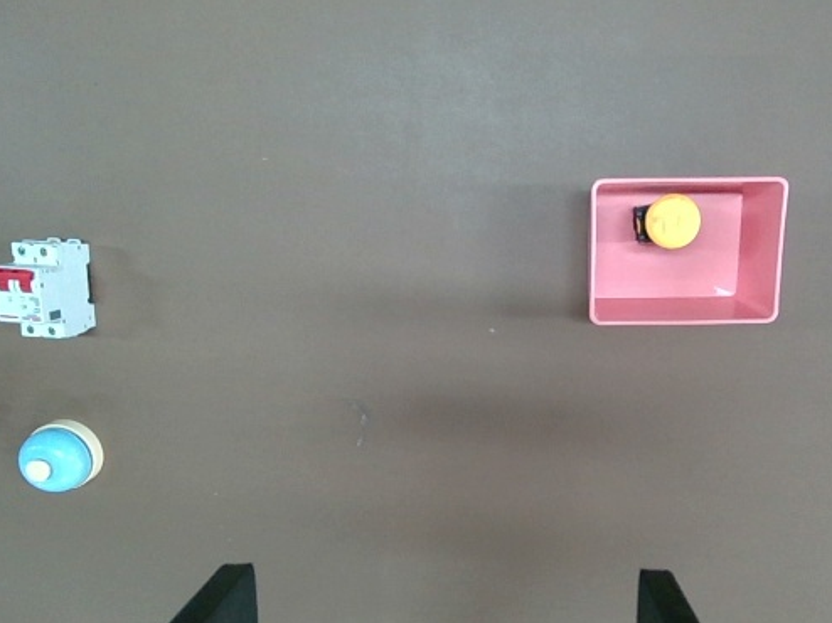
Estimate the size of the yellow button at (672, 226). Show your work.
True size ≈ 3.9 cm
Edges: (672, 194), (672, 248)
Apparent size = 248 − 194 = 54 px
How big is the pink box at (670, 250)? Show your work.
True size ≈ 15.1 cm
Edges: (590, 250), (782, 250)
Apparent size = 782 − 590 = 192 px
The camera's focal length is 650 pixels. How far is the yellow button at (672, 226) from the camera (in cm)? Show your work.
Distance = focal length × true size / apparent size = 650 × 3.9 / 54 = 46.9 cm
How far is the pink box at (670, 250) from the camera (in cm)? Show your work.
Distance = focal length × true size / apparent size = 650 × 15.1 / 192 = 51.1 cm
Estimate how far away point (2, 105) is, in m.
0.530
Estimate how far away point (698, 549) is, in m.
0.622
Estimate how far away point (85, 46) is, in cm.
51.9
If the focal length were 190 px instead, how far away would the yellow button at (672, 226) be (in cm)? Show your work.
Distance = focal length × true size / apparent size = 190 × 3.9 / 54 = 13.7 cm
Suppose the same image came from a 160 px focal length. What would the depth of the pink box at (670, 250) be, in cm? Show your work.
Distance = focal length × true size / apparent size = 160 × 15.1 / 192 = 12.6 cm
